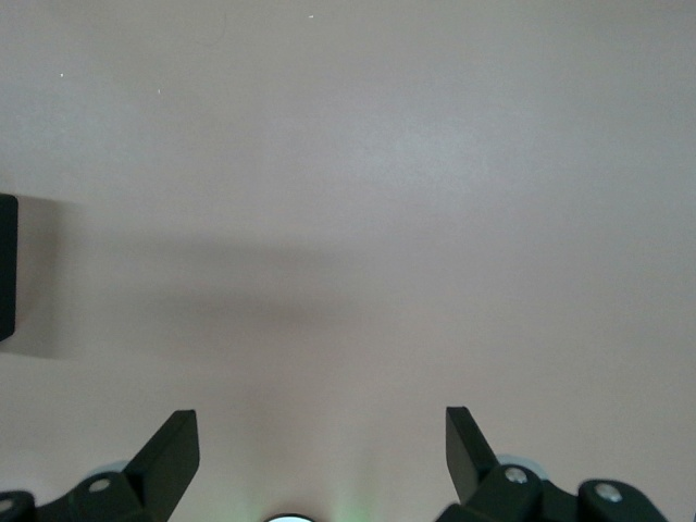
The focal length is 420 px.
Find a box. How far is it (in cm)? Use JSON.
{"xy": [8, 268], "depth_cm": 62.4}
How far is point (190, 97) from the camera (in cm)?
59.7
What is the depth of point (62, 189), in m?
0.621
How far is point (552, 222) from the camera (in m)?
0.620
